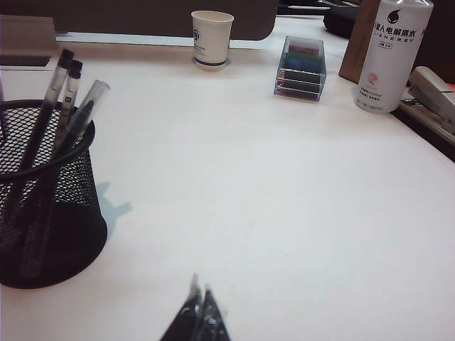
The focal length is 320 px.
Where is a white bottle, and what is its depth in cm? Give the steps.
Position in the image: (402, 19)
Edges: (369, 45), (414, 60)
Apparent span = √((414 − 369)² + (60 − 45)²) = 47 px
Real span ≈ 6.4 cm
Distance from the camera = focal length × real span / apparent span = 320 × 6.4 / 47 = 43.6 cm
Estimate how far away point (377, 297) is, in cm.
23.9
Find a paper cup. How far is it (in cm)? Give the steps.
Position in the image: (212, 25)
Edges: (194, 40), (229, 40)
Apparent span = 229 − 194 = 35 px
Real span ≈ 6.0 cm
Distance from the camera = focal length × real span / apparent span = 320 × 6.0 / 35 = 54.9 cm
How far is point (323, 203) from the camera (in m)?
0.318
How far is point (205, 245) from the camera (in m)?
0.263
